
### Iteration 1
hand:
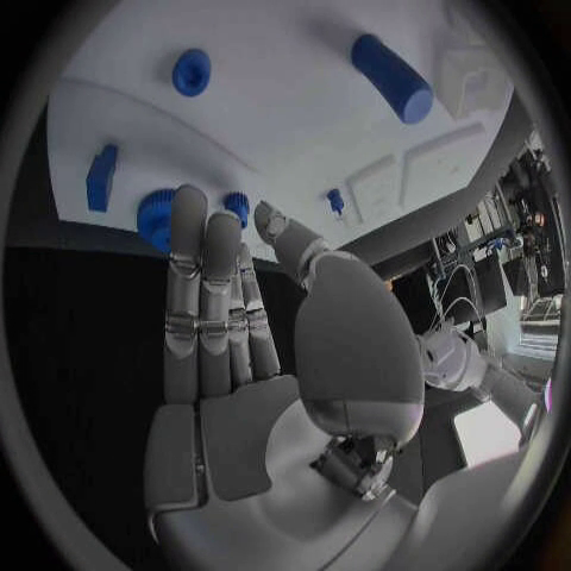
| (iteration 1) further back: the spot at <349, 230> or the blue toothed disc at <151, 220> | The spot at <349, 230>. |

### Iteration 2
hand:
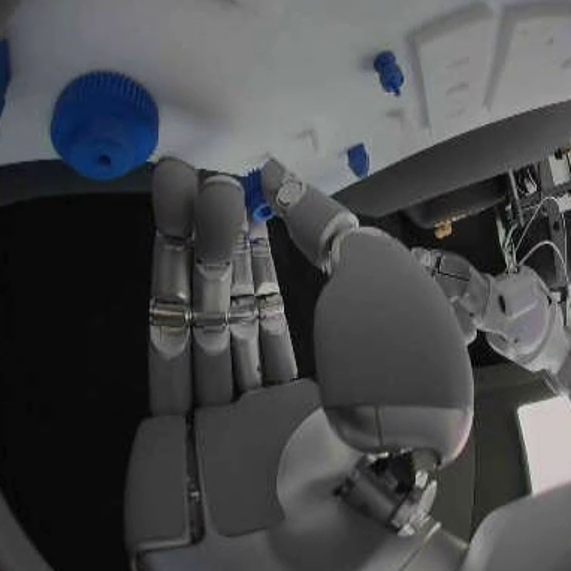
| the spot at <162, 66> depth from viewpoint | 6.0 cm. |
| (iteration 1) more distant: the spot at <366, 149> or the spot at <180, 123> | The spot at <366, 149>. |

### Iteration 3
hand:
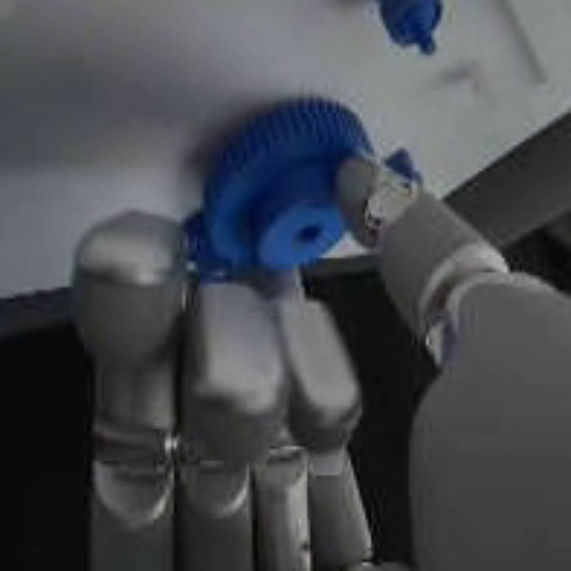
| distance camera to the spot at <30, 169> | 9.6 cm. |
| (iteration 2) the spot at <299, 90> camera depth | 9.7 cm. |
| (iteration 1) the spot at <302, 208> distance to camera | 16.7 cm. |

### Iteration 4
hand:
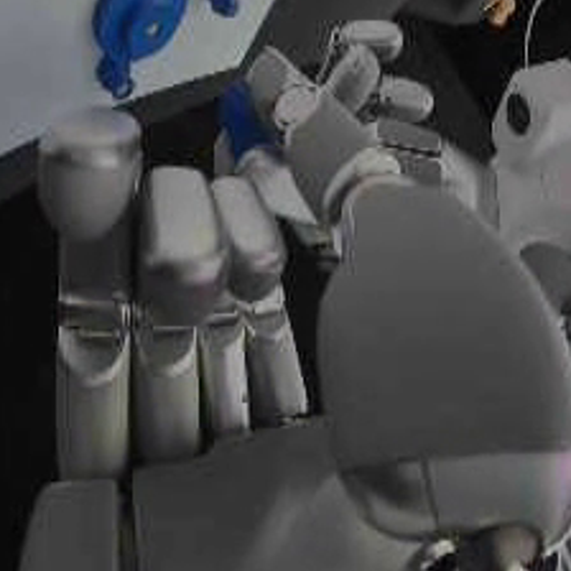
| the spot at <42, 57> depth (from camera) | 14.2 cm. |

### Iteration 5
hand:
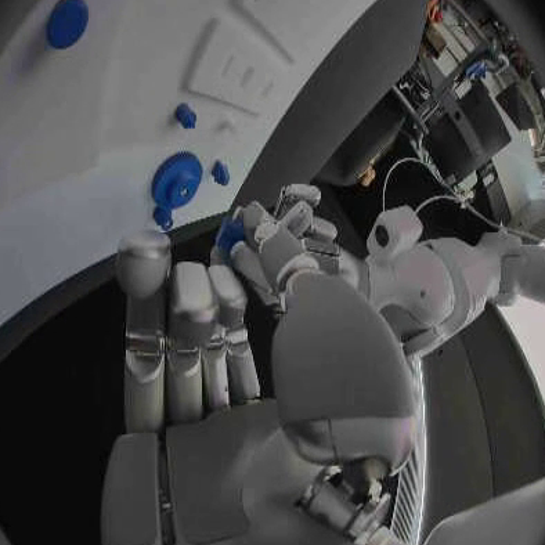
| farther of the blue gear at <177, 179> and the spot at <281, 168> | The spot at <281, 168>. |
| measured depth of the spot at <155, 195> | 16.1 cm. |
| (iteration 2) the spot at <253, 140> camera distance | 13.6 cm. |
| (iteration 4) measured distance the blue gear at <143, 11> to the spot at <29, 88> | 7.6 cm. |
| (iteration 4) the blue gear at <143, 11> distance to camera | 14.8 cm. |
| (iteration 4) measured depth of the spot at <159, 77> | 23.8 cm. |
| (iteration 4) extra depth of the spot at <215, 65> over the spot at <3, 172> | 9.7 cm. |
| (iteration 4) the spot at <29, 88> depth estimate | 15.1 cm. |
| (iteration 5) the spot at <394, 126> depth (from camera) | 88.4 cm. |
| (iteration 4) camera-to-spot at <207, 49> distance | 25.5 cm. |
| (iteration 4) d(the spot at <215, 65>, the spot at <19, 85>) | 17.9 cm. |
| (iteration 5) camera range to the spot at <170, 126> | 13.0 cm. |
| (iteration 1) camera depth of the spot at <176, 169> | 8.6 cm. |
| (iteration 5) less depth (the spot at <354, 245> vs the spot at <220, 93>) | The spot at <220, 93>. |
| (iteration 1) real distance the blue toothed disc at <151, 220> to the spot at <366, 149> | 17.8 cm. |
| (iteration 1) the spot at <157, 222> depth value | 10.1 cm. |
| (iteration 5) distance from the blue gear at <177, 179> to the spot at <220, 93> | 7.7 cm. |
